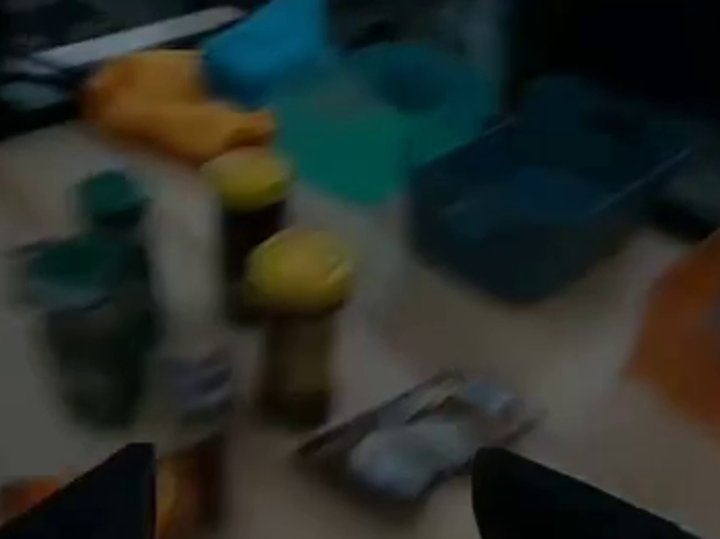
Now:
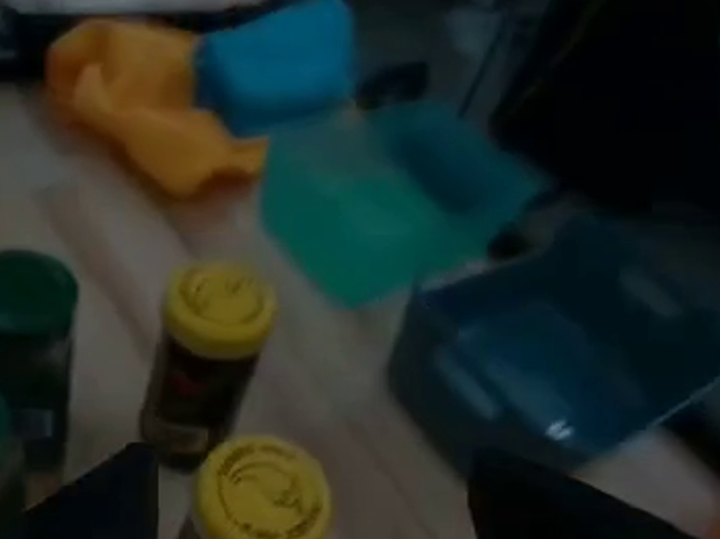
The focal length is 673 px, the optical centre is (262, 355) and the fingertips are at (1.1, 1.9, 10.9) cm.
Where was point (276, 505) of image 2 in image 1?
[314, 256]
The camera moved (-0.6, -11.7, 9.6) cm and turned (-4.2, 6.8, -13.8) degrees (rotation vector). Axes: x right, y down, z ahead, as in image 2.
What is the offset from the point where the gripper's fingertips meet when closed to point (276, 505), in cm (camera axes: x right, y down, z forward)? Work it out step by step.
In image 1: (314, 256)
Lens distortion: small
Without the rotation = (314, 256) rotated by (4.2, -6.8, 13.8) degrees = (263, 212)
Disparity in y = 212 - 505 = -293 px
Pixels from centre = 212 - 355 = -143 px
Depth = (focal length * move down - pixels from centre * move ahead) / disparity = (673 * (-11.7) - (-143) * 9.6) / (-293) = (-7874.1 - (-1372.8)) / (-293) = -6501.3 / (-293) = 22.2 cm
Right of the camera = (x - centre x) * depth / focal length = (276 - 262) * 22.2 / 673 = 0.5 cm
Down from the camera = (y - centre y) * depth / focal length = (505 - 355) * 22.2 / 673 = 4.9 cm
From the fingertips = (right, down, depth) - fingertips = (0.5, 4.9, 22.2) - (1.1, 1.9, 10.9) = (-0.6, 3.0, 11.3) cm
If I closed now, would that point be between the fingertips? no
